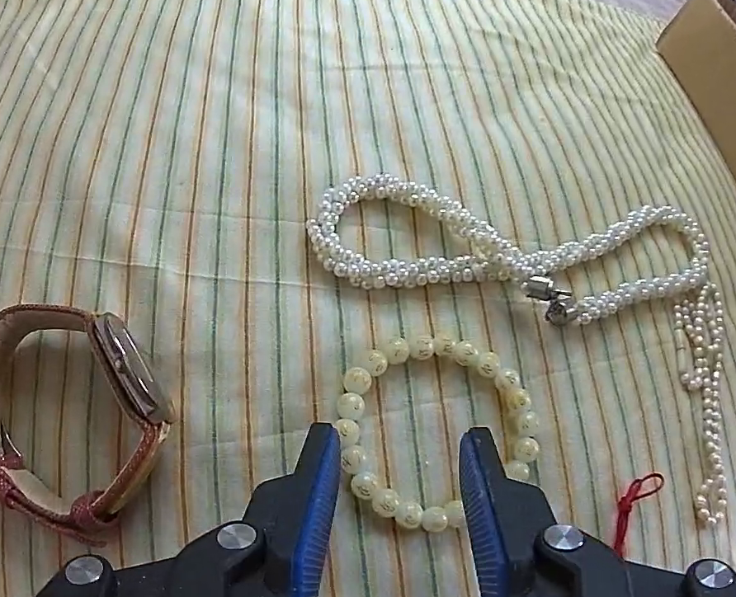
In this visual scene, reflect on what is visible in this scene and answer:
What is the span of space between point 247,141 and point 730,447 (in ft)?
0.716

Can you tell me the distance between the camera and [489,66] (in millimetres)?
220

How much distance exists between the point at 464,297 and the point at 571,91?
14.5cm

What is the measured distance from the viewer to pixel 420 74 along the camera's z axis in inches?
8.07

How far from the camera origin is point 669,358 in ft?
0.552

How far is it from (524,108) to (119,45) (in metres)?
0.182

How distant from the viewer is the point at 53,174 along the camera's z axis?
0.146m

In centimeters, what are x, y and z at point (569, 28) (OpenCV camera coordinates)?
(12.0, -16.5, 25.9)

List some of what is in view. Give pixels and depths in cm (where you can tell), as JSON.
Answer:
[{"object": "brown-strap watch", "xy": [63, 401], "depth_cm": 12.1}, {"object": "twisted pearl necklace", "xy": [509, 261]}, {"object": "thin pearl strand", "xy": [708, 401]}, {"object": "cream bead bracelet", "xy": [436, 430]}]

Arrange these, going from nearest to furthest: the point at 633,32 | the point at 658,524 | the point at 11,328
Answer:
the point at 11,328 → the point at 658,524 → the point at 633,32

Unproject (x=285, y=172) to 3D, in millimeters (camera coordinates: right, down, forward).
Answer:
(-28, -43, 168)

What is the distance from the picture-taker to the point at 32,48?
170 millimetres

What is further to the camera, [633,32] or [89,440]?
[633,32]

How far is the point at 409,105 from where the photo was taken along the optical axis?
195 mm

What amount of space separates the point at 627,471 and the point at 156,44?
0.244 metres

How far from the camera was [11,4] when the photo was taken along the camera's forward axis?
180 millimetres

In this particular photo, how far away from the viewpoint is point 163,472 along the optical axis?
0.394 feet
